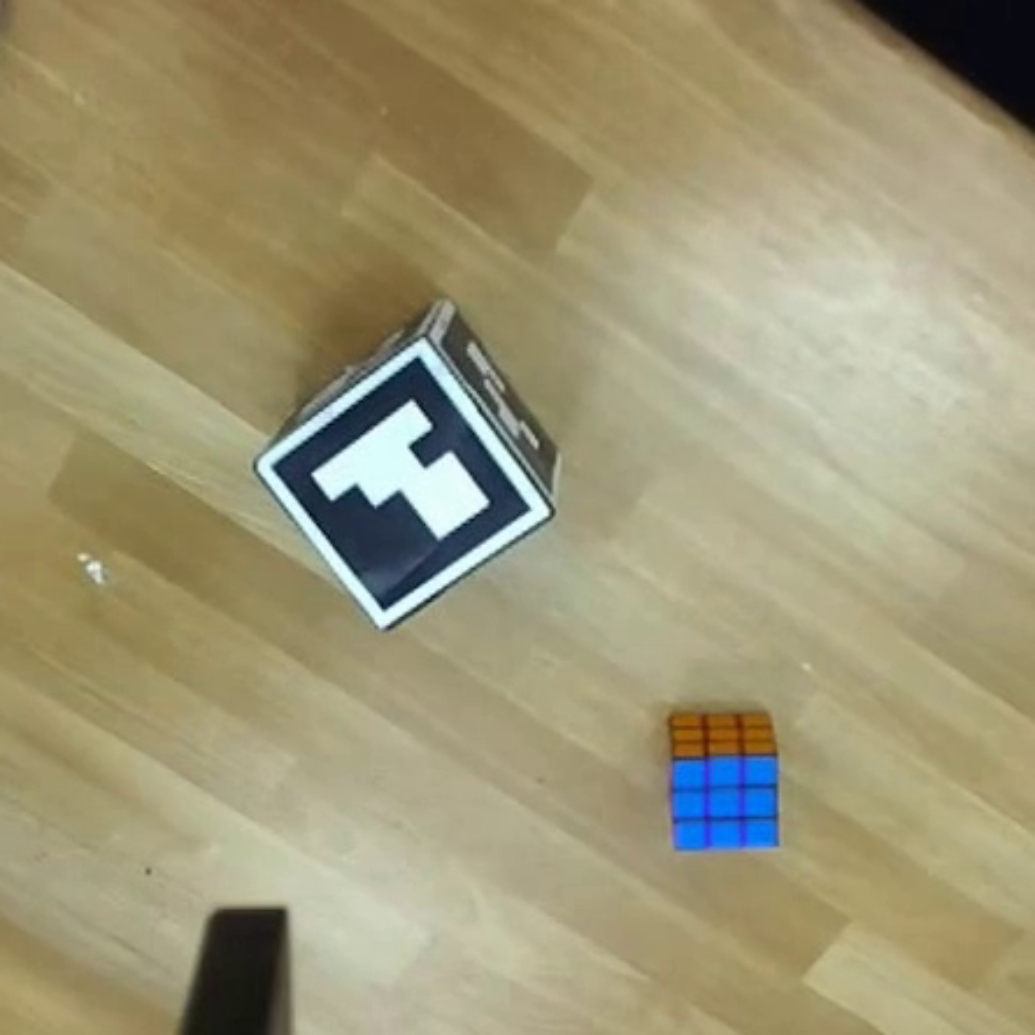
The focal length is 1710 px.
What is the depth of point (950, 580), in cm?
48.0
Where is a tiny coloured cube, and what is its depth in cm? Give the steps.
Location: (724, 782)
Edge pixels: (723, 710), (723, 850)
Size in pixels = 850 - 710 = 140 px
Physical size ≈ 4.0 cm
Depth = focal length · physical size / size in pixels = 1710 · 4.0 / 140 = 48.9 cm
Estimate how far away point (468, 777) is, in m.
0.521
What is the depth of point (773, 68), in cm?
43.1
